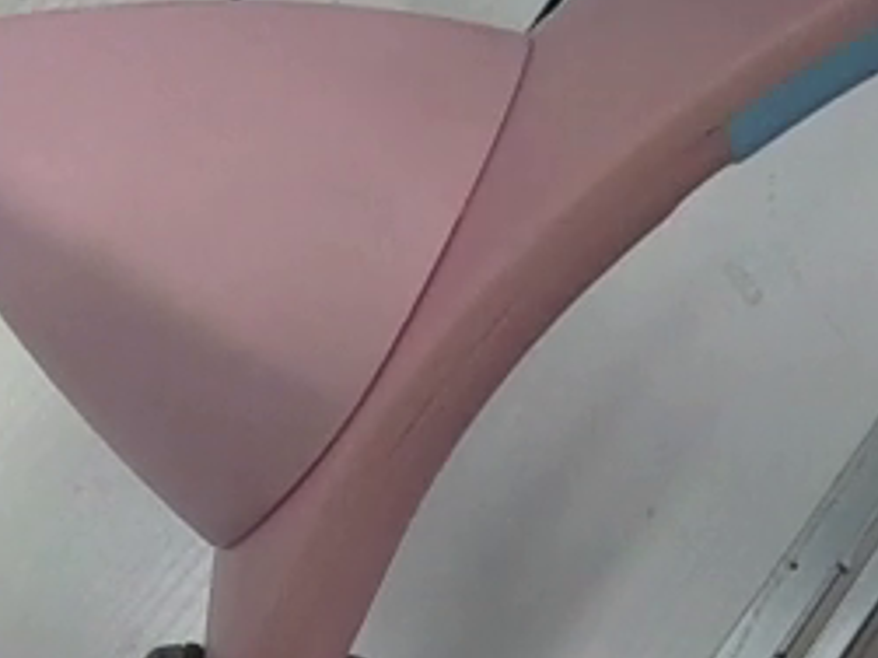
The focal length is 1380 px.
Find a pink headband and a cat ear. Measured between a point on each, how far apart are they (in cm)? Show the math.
Pink headband: at (281, 236), depth ≈ 10.3 cm
Cat ear: at (204, 201), depth ≈ 10.4 cm
Gap across the image ≈ 0.7 cm
Depth gap = 10.4 - 10.3 = 0.1 cm
Total distance = sqrt(gap across the image^2 + depth gap^2) = sqrt(0.7^2 + 0.1^2) = 0.7 cm
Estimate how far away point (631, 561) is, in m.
0.370
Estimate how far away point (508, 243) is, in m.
0.100
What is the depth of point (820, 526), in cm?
38.6
